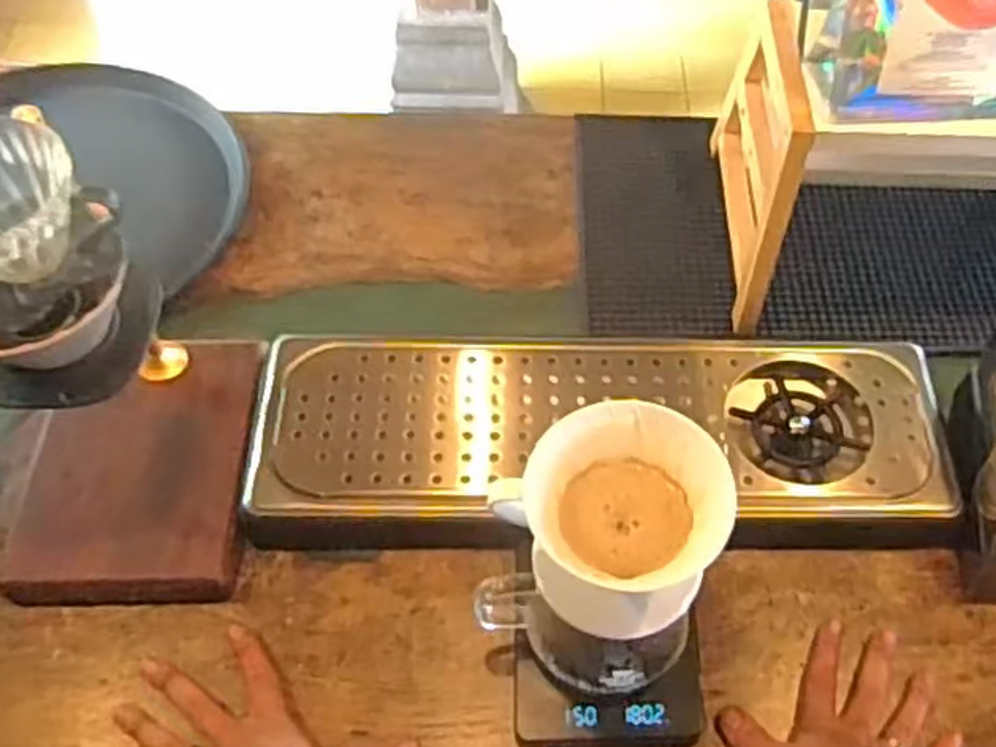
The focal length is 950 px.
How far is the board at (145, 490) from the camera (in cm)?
72.1
